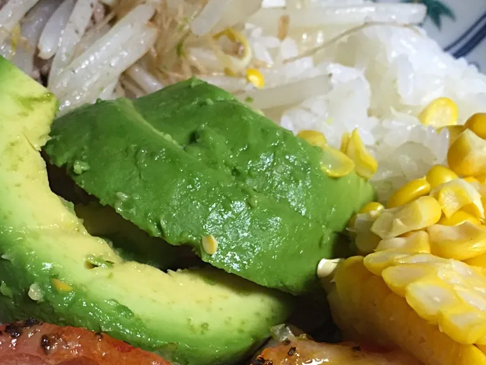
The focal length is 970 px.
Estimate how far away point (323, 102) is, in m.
0.261
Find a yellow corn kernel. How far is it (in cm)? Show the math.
Pixel: (407, 217)
Opposite edges: (371, 230), (440, 206)
Size in the image = √((440 − 371)² + (230 − 206)²) = 73 px
Actual size ≈ 1.6 cm
Distance = focal length × actual size / size in the image = 970 × 1.6 / 73 = 21.3 cm
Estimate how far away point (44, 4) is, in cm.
25.6
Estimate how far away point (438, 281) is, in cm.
19.1
